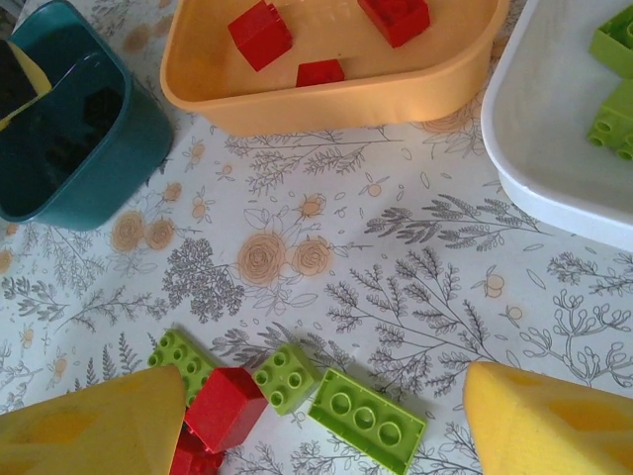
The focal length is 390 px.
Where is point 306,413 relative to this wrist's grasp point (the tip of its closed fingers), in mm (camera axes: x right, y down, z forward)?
(-10, 77, 152)

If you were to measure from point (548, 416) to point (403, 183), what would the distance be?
213mm

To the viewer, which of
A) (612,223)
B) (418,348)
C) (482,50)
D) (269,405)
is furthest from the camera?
(269,405)

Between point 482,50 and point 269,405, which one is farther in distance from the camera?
point 269,405

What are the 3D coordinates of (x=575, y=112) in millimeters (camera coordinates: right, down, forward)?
(158, -77, 235)

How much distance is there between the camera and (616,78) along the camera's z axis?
0.761 ft

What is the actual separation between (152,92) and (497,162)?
0.35 m

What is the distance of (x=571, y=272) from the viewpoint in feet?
0.70

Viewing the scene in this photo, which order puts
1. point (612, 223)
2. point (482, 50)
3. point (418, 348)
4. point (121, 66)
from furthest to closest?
point (121, 66)
point (418, 348)
point (482, 50)
point (612, 223)

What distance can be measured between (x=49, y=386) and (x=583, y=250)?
420 mm

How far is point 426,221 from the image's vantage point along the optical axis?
253mm

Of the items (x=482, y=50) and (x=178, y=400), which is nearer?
(x=178, y=400)

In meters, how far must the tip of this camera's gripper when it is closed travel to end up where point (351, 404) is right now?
0.15

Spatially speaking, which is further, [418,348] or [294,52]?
[294,52]

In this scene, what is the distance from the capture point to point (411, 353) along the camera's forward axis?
0.763ft

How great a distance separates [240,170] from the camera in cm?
32.4

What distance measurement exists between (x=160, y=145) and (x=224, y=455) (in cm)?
25.7

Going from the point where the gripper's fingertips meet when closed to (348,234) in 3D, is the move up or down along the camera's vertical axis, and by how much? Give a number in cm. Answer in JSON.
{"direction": "up", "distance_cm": 3.8}

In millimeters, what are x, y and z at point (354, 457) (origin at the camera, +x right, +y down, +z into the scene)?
(21, 131, 228)

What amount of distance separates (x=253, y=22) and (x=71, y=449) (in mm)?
337

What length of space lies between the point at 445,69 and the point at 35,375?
1.352ft

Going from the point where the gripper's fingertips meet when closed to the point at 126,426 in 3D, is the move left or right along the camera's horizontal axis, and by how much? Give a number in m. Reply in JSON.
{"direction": "left", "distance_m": 0.035}

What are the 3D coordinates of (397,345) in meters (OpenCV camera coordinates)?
(0.048, 0.067, 0.237)

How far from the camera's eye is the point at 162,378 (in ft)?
0.27

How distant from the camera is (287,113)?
26.7 centimetres

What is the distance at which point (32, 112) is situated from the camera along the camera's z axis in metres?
0.45

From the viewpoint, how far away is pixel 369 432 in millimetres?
220
